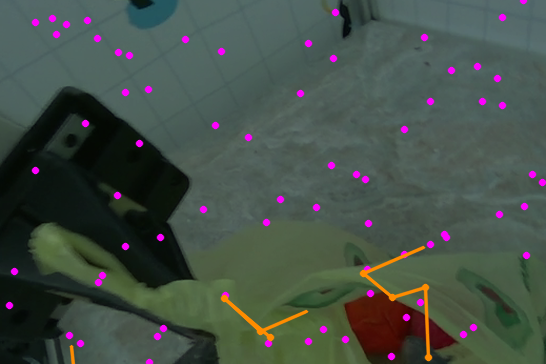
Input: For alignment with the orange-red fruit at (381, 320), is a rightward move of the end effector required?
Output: yes
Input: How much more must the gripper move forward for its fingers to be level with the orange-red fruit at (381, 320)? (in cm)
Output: about 18.6 cm
